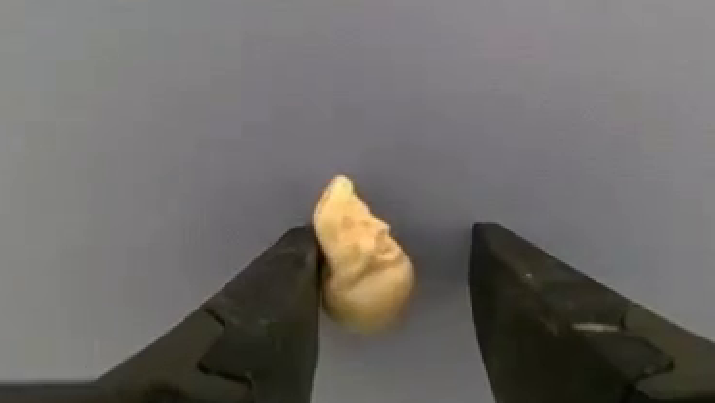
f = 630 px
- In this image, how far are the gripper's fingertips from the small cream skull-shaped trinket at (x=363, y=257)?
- ~1.2 centimetres
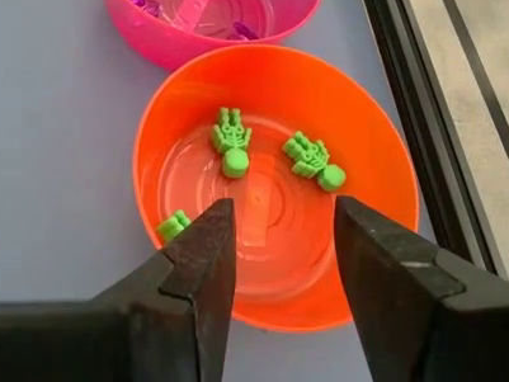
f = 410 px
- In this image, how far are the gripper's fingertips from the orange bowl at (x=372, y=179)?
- ~9.9 centimetres
